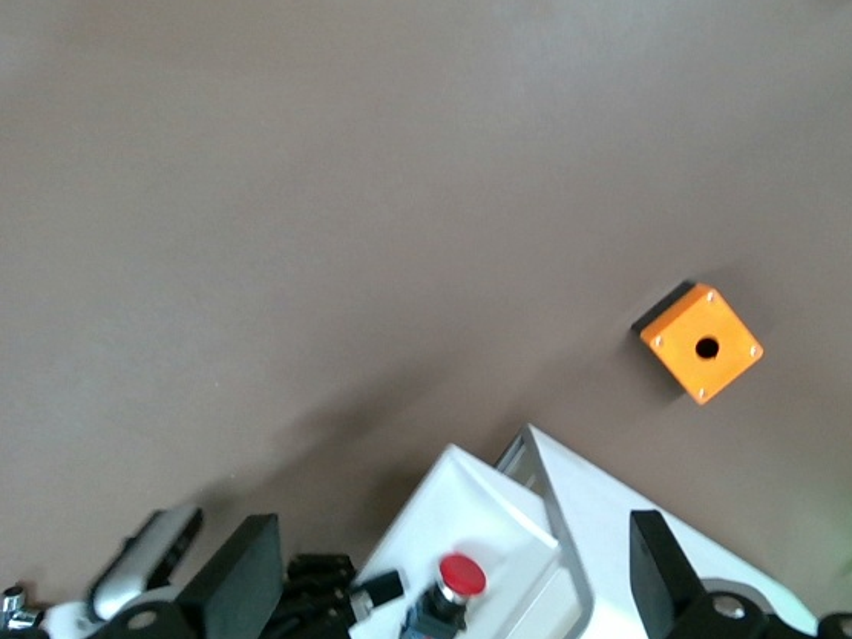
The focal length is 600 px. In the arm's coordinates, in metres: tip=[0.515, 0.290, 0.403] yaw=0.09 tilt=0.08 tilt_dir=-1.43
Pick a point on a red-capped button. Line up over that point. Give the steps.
Red-capped button: at (465, 580)
Where the gripper would land: (476, 288)
Error right in the image ≈ -0.010 m
Error up in the image ≈ -0.191 m
Image right, in the arm's axes = (cos(yaw), sin(yaw)) = (cos(0.09), sin(0.09)) = (0.996, 0.090)
Image up, in the arm's axes = (-sin(yaw), cos(yaw)) = (-0.090, 0.996)
Move = error right × image right + error up × image up = -0.010 × (0.996, 0.090) + (-0.191) × (-0.090, 0.996) = (0.007, -0.191) m
Target = tip + move = (0.515, 0.290) + (0.007, -0.191) = (0.522, 0.099) m
Length of the move = √(0.007² + (-0.191)²) = 0.191 m
Lined up before the move (within 0.02 m)? 0.191 ≥ 0.02, so no
